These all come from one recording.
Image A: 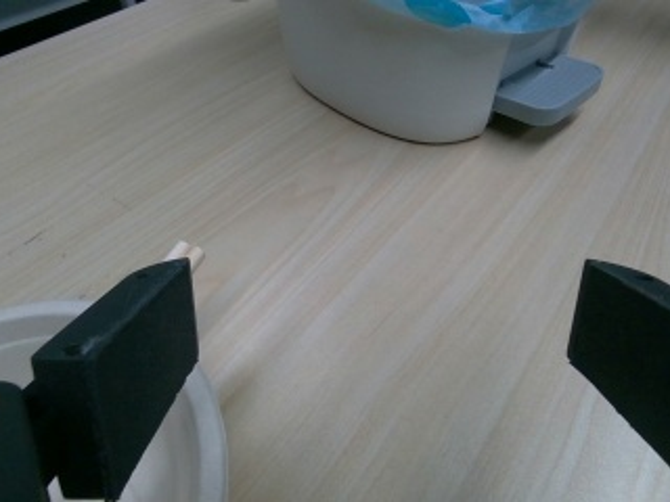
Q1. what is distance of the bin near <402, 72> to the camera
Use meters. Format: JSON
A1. {"answer_m": 0.244}

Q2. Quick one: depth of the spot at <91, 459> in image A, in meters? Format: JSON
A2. {"answer_m": 0.065}

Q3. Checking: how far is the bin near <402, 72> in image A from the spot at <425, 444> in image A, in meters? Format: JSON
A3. {"answer_m": 0.186}

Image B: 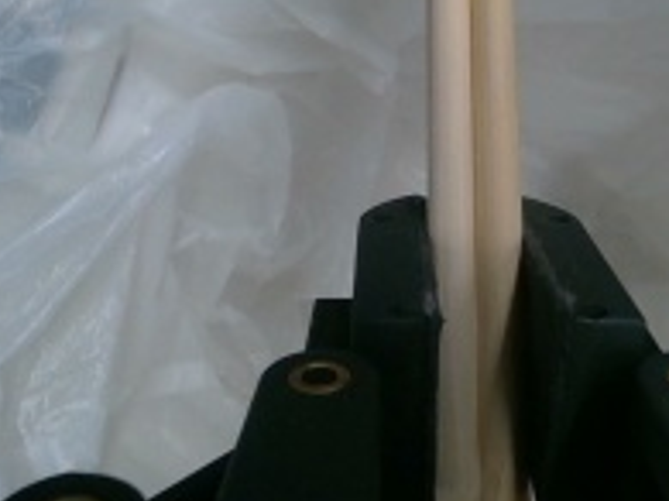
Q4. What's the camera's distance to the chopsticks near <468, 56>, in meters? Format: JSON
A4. {"answer_m": 0.100}

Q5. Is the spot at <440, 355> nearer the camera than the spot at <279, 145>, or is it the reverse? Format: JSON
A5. {"answer": "spot at <440, 355>"}

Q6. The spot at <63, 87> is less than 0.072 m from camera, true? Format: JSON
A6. {"answer": false}

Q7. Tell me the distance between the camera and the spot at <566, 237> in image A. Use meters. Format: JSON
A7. {"answer_m": 0.219}

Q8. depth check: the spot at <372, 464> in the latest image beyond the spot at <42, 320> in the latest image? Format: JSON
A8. {"answer": false}

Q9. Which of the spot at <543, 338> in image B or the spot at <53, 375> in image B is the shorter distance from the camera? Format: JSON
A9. {"answer": "spot at <543, 338> in image B"}

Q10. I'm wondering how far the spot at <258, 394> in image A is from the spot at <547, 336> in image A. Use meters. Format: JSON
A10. {"answer_m": 0.119}

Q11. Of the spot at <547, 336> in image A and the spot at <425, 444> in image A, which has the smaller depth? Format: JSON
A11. {"answer": "spot at <425, 444> in image A"}

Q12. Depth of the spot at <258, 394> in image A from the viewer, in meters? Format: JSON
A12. {"answer_m": 0.177}

